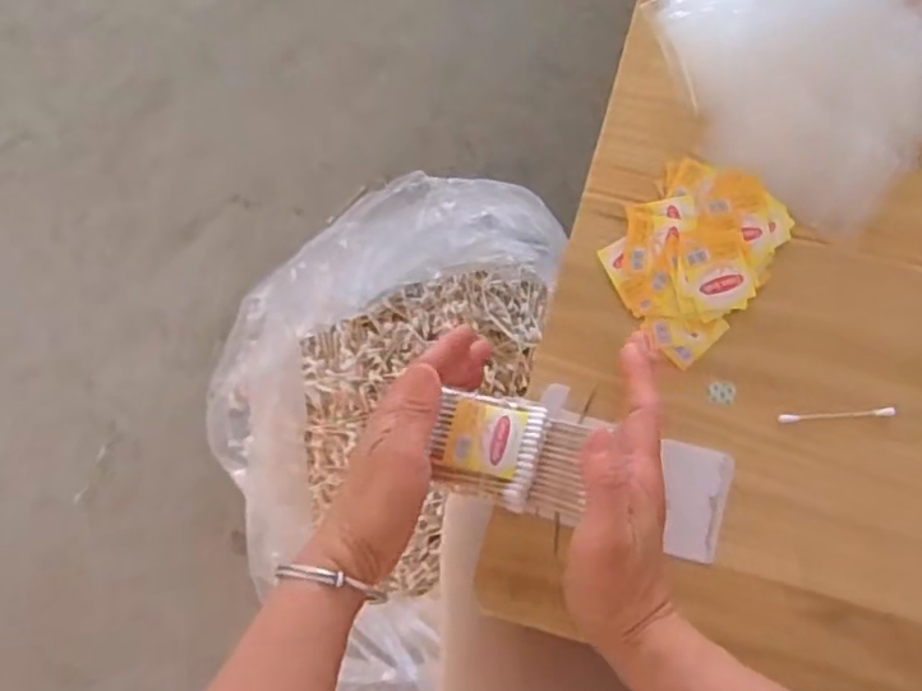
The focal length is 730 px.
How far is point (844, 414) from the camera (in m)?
0.428
